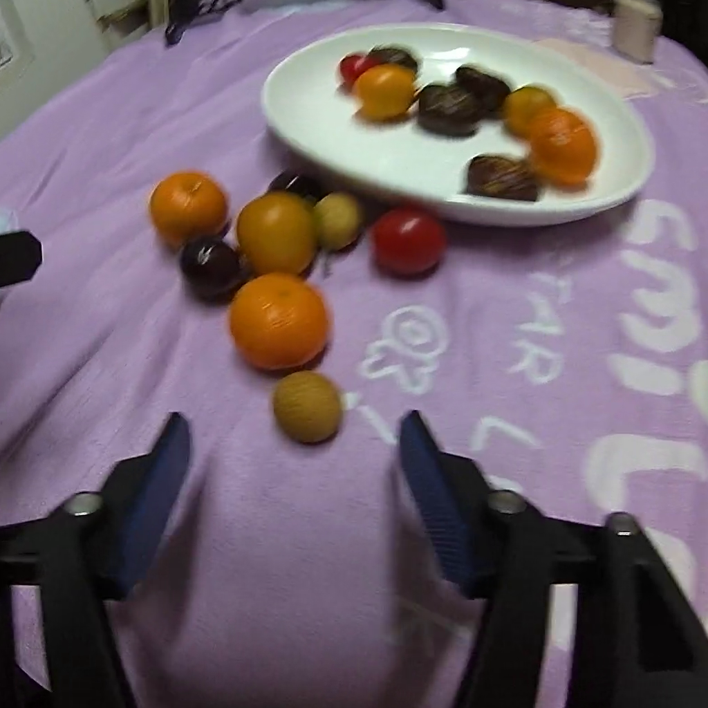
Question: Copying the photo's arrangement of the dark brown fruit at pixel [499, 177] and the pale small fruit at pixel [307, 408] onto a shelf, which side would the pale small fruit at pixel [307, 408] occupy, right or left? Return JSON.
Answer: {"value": "left"}

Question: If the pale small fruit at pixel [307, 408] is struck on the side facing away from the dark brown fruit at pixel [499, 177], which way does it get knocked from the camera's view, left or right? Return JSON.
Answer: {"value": "right"}

